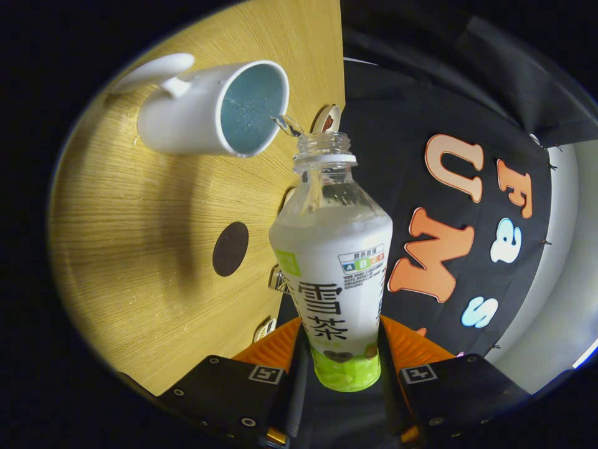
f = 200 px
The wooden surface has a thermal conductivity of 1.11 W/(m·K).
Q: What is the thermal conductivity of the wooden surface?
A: 1.11 W/(m·K)
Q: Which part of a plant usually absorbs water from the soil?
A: The roots
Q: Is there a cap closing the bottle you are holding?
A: No, it's open
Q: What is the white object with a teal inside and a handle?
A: A mug
Q: Is the cup at (214, 109) nearer the camera than the dark round coaster at (230, 249) is?
A: Yes
Q: depth of the point at (196, 198)
Reply in plain English.
A: The point at (196, 198) appears at a camera distance of 24.8 cm.
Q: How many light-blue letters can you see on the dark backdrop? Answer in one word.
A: Two
